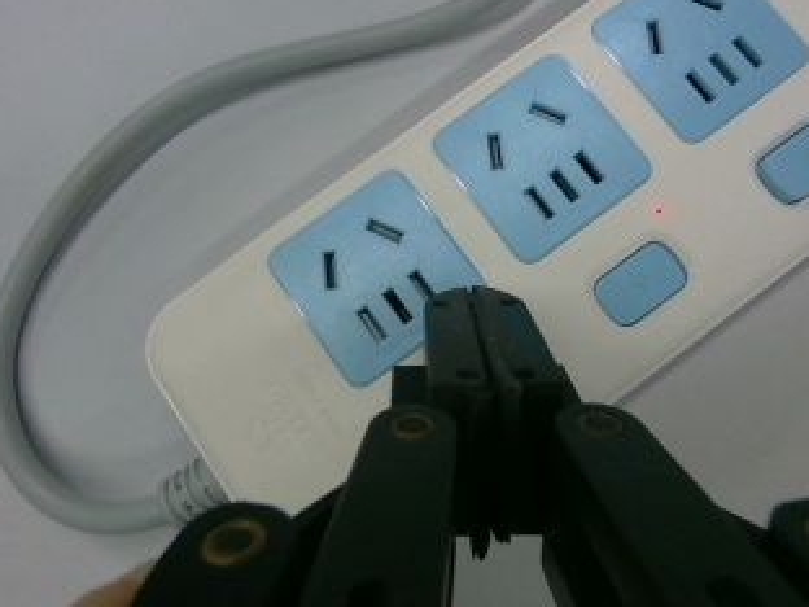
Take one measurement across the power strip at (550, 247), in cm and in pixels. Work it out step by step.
True size ~ 6.9 cm
Endpoints: (449, 104), (643, 377)
Size in pixels = sqrt((643 - 449)**2 + (377 - 104)**2) = 335 px
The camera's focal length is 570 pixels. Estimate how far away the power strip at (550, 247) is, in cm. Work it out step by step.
Depth = focal length * true size / size in pixels = 570 * 6.9 / 335 = 11.7 cm
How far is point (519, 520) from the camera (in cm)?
7.7
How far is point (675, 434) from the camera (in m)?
0.136
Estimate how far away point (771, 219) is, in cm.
11.4
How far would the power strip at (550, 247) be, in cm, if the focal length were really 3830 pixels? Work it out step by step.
Depth = focal length * true size / size in pixels = 3830 * 6.9 / 335 = 78.9 cm
